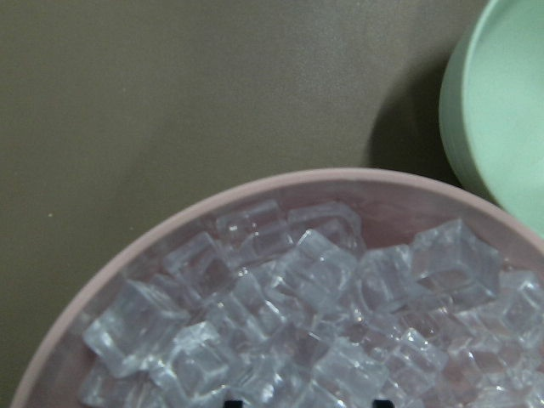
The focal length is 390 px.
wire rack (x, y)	Not in frame
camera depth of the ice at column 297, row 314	16 centimeters
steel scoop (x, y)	No steel scoop in this image
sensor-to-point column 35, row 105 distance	19 centimeters
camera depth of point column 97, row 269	20 centimeters
